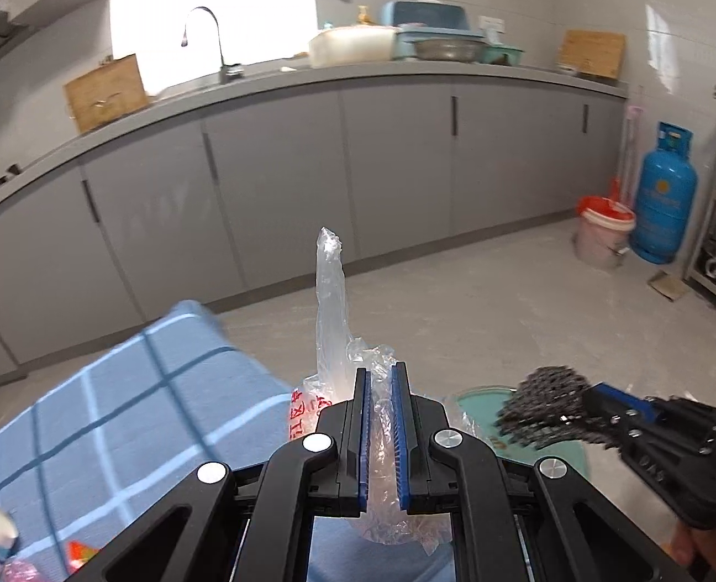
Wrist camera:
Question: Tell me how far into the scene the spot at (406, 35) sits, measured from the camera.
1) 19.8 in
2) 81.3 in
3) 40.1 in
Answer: 3) 40.1 in

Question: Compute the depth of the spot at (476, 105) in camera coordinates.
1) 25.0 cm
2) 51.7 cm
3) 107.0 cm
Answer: 3) 107.0 cm

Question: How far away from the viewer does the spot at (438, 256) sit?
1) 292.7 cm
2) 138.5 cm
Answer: 2) 138.5 cm

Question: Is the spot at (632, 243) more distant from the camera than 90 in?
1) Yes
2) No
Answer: 2) No

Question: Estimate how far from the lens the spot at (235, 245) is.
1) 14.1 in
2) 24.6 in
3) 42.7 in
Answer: 3) 42.7 in

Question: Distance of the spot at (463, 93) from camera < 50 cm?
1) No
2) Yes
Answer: 1) No

